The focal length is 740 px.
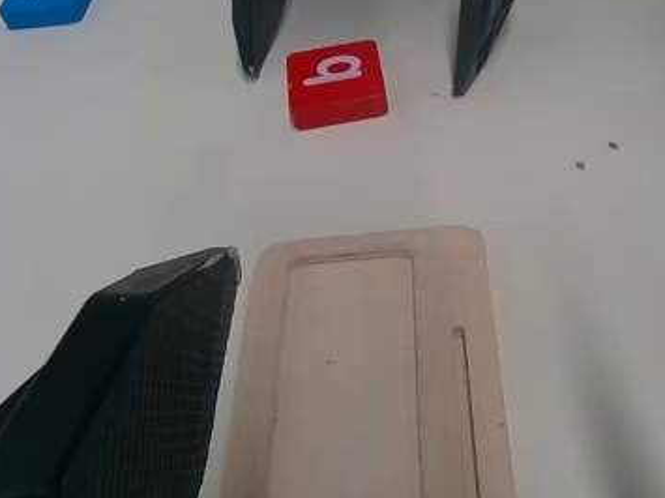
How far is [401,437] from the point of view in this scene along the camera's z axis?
167mm

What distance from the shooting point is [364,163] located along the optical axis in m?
0.23

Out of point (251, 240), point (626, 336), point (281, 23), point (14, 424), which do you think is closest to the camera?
point (14, 424)

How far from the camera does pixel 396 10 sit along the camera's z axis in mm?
273

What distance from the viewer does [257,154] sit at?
0.781ft

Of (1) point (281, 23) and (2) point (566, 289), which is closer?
(2) point (566, 289)

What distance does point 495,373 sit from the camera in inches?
6.80

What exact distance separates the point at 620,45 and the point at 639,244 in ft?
0.29

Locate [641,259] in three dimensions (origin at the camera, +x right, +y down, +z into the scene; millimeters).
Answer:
(81, 3, 186)

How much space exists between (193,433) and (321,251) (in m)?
0.12

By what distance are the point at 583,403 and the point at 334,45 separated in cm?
14.6

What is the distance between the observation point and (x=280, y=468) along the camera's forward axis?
16.8cm

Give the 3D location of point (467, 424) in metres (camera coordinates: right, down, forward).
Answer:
(0.030, 0.039, 0.166)

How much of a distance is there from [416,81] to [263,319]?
4.00 inches

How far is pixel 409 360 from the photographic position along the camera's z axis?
179 millimetres

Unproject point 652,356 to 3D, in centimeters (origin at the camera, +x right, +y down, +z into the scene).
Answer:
(7.6, 2.6, 16.9)

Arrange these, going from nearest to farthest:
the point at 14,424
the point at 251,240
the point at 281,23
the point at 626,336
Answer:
1. the point at 14,424
2. the point at 626,336
3. the point at 251,240
4. the point at 281,23

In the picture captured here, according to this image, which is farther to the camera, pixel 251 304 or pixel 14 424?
pixel 251 304

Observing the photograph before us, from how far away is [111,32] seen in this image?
0.30m

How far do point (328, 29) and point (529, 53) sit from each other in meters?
0.07

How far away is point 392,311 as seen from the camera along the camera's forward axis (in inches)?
7.42

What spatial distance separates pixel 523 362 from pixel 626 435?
2.8 centimetres
